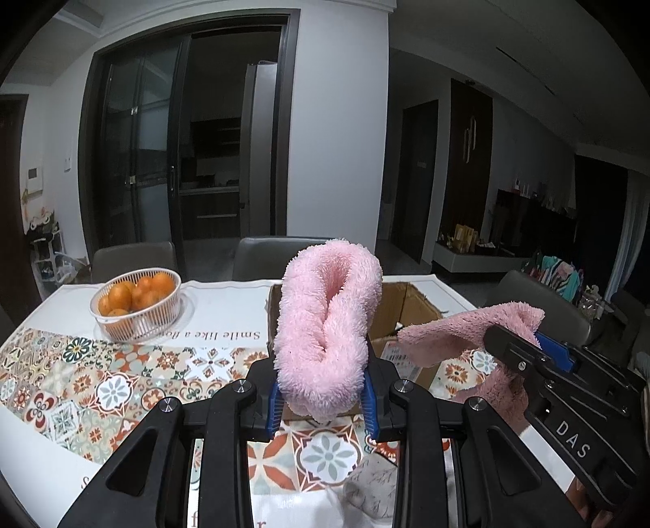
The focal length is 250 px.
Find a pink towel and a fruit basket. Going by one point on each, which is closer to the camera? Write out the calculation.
Pink towel: pixel (332, 281), depth ~ 11.8 cm
Fruit basket: pixel (138, 325), depth ~ 40.4 cm
Comparison: 11.8 < 40.4
Answer: pink towel
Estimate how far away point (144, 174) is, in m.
1.237
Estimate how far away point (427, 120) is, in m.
2.398
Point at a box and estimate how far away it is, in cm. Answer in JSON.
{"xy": [402, 305], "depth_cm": 41.9}
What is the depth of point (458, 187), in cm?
228.7
